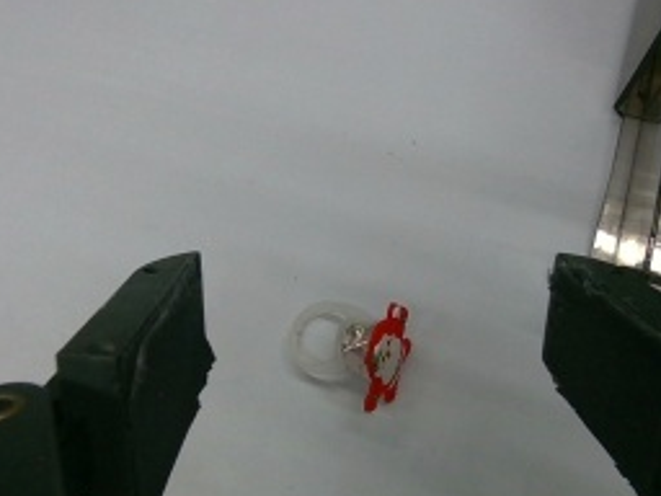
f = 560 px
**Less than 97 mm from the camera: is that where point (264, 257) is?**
no

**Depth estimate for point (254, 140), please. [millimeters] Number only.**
192

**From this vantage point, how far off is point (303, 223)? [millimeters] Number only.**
178

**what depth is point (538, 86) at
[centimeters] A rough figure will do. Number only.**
19

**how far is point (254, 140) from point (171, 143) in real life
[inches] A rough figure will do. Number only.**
1

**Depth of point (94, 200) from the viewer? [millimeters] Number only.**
189

